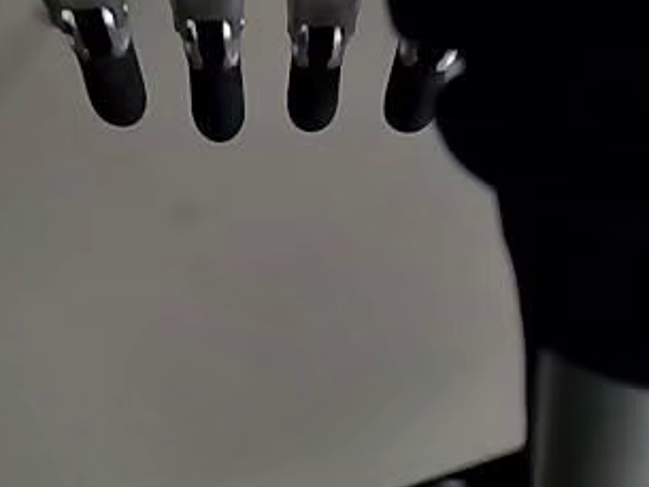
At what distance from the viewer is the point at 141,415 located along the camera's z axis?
0.518 m

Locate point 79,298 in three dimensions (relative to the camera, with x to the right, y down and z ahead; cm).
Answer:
(-20.1, 4.5, 52.6)

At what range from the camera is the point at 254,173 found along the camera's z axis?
17.12 inches

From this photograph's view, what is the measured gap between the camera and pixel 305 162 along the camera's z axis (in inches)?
16.45

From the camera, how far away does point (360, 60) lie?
387 millimetres

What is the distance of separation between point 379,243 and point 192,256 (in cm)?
14.6

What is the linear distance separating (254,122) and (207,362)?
18.0 centimetres

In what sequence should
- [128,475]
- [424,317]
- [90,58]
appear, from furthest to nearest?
[128,475] > [424,317] > [90,58]

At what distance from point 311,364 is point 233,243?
0.327ft

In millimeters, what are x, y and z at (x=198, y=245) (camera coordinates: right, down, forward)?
(-91, 2, 466)

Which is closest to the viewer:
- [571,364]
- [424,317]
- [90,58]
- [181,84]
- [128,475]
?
[571,364]

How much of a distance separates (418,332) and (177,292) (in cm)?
18.6

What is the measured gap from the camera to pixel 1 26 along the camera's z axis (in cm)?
50.8

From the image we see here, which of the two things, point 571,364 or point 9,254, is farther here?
point 9,254

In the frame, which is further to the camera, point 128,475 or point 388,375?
point 128,475

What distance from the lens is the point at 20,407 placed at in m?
0.583

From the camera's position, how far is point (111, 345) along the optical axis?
0.520 metres

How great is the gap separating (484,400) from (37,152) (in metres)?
0.387

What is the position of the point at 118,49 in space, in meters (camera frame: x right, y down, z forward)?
(-0.064, -0.060, 0.202)

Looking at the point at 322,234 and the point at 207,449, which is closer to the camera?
the point at 322,234

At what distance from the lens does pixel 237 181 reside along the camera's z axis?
0.442 metres

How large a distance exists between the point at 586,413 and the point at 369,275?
10.41 inches

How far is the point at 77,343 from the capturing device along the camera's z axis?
0.537 m
